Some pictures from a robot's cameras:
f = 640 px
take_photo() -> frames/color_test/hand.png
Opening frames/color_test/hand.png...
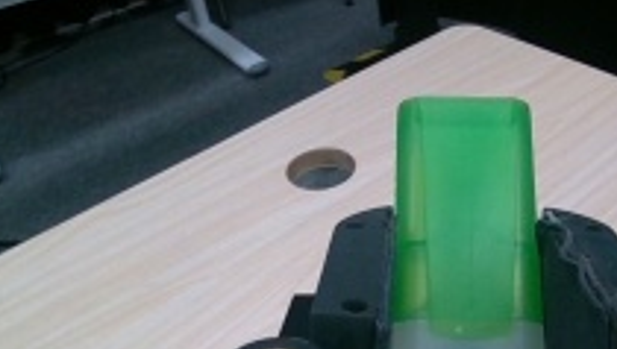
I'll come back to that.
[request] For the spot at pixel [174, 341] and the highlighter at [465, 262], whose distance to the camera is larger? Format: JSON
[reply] {"answer": "spot at pixel [174, 341]"}
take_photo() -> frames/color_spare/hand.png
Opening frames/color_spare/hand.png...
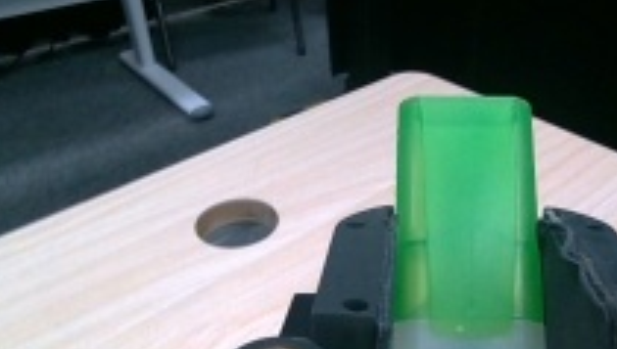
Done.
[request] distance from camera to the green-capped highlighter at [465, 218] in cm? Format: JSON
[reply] {"answer_cm": 10.2}
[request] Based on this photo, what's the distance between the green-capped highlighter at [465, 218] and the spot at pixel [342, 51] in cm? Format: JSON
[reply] {"answer_cm": 143.0}
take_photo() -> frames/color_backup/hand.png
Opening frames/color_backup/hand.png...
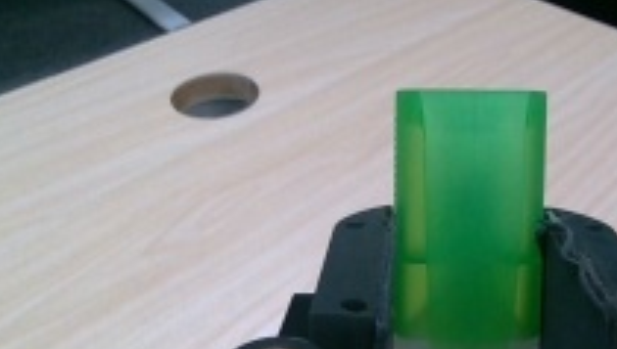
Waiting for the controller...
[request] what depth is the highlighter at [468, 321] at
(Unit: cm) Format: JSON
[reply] {"answer_cm": 9.3}
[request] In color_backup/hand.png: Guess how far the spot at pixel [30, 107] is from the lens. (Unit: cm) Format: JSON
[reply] {"answer_cm": 39.1}
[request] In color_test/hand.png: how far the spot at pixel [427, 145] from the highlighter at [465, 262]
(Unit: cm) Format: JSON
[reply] {"answer_cm": 2.5}
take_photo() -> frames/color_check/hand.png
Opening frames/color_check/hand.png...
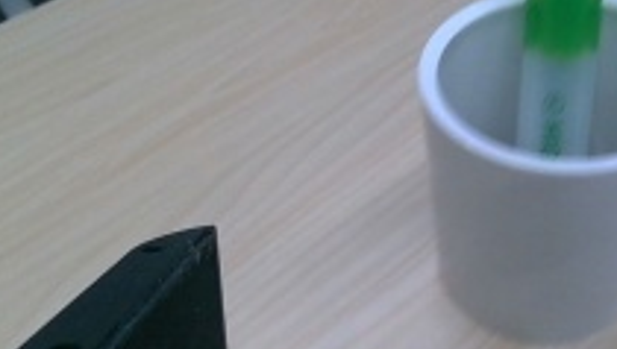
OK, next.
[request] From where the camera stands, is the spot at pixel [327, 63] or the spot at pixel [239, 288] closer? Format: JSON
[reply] {"answer": "spot at pixel [239, 288]"}
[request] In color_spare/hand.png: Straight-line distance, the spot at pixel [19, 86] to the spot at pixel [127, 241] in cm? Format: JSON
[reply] {"answer_cm": 188.1}
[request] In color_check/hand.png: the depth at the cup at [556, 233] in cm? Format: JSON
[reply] {"answer_cm": 17.4}
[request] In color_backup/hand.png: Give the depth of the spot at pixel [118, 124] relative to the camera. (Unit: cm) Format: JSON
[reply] {"answer_cm": 37.2}
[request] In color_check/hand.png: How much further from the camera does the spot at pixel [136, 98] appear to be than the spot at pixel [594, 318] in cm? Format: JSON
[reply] {"answer_cm": 16.8}
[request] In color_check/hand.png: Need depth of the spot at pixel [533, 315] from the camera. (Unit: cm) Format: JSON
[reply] {"answer_cm": 21.1}
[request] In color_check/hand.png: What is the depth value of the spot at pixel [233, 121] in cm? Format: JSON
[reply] {"answer_cm": 34.7}
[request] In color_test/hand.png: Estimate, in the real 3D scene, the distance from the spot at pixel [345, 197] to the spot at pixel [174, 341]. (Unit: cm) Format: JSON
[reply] {"answer_cm": 14.8}
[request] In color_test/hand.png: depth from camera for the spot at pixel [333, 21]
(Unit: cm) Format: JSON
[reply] {"answer_cm": 214.0}
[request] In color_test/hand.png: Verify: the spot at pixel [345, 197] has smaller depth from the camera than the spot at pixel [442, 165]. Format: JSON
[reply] {"answer": false}
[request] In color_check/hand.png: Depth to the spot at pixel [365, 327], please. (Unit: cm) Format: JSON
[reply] {"answer_cm": 24.3}
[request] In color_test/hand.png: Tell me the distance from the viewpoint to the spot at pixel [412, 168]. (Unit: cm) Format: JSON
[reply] {"answer_cm": 11.2}
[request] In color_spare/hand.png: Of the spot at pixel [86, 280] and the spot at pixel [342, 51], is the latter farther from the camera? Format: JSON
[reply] {"answer": true}
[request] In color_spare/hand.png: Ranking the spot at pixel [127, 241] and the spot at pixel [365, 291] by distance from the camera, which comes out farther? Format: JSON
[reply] {"answer": "spot at pixel [127, 241]"}
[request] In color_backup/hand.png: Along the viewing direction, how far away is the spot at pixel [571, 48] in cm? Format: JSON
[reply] {"answer_cm": 42.0}
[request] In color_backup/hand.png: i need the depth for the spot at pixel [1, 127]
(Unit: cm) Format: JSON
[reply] {"answer_cm": 37.6}
